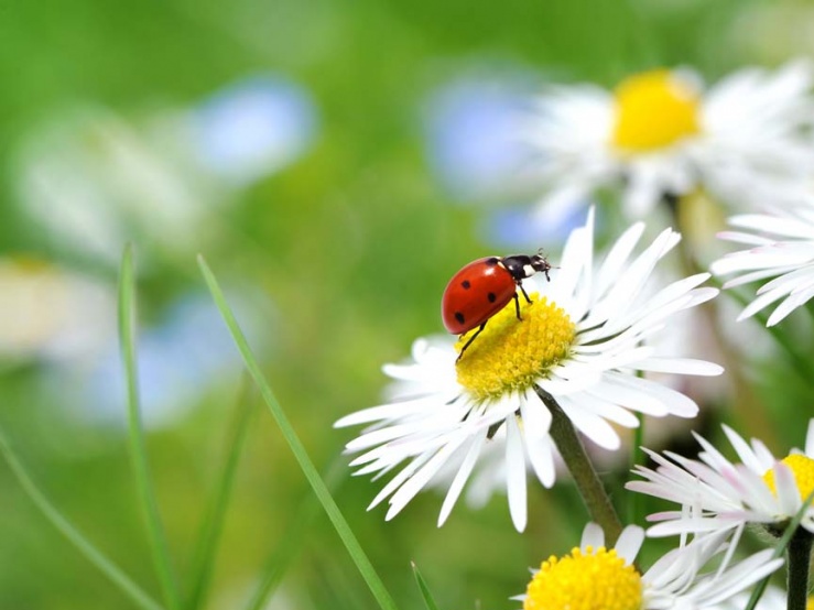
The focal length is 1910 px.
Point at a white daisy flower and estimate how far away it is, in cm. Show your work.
Position in the image: (530, 370)
Opposite edges: (358, 472), (705, 274)
Apparent span = √((705 - 358)² + (472 - 274)²) = 400 px
Real span ≈ 2.7 cm
Distance = focal length · real span / apparent span = 1910 · 2.7 / 400 = 12.9 cm
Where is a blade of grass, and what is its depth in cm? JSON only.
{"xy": [307, 467], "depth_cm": 12.3}
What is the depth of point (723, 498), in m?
0.111
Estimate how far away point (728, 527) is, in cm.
10.9
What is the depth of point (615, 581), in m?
0.111
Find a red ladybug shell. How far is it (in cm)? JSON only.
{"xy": [476, 294], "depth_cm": 13.3}
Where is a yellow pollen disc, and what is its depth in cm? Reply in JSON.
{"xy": [582, 597], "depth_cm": 11.1}
